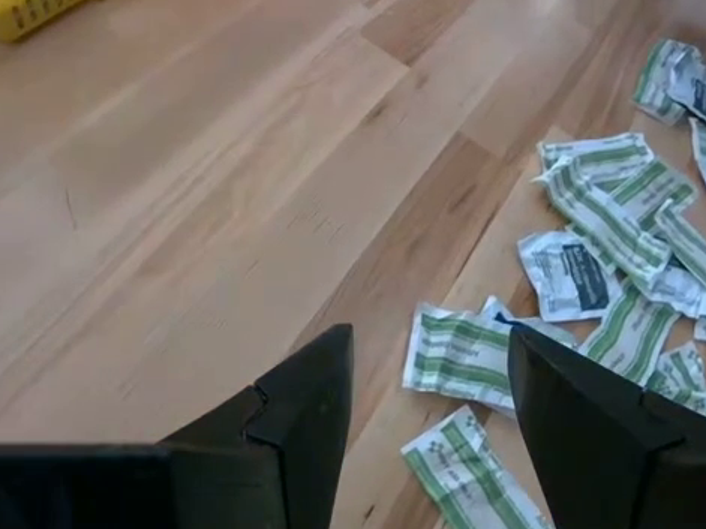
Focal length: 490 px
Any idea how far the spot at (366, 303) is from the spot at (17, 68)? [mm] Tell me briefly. Approximately 194 mm.
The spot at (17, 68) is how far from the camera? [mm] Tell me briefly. Roughly 234 mm from the viewpoint.
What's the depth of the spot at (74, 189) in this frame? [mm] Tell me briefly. I'd estimate 216 mm.
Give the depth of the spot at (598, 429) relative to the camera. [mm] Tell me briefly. The spot at (598, 429) sits about 65 mm away.
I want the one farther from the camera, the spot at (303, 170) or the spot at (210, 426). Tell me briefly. Farther: the spot at (303, 170)
